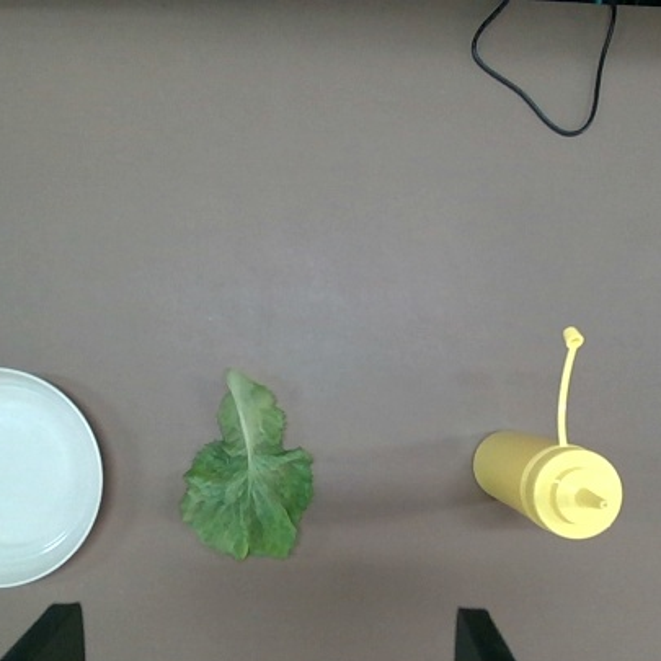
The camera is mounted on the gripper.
Say how far the tool tip is from the yellow squeeze bottle at pixel x=541, y=485. Use m. Format: JSON
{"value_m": 0.305}

Is the lettuce leaf at pixel x=248, y=490 on the gripper's right or left side? Format: JSON
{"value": "left"}

Quick one: depth of the lettuce leaf at pixel x=248, y=490? Use m. Format: JSON
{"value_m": 0.565}

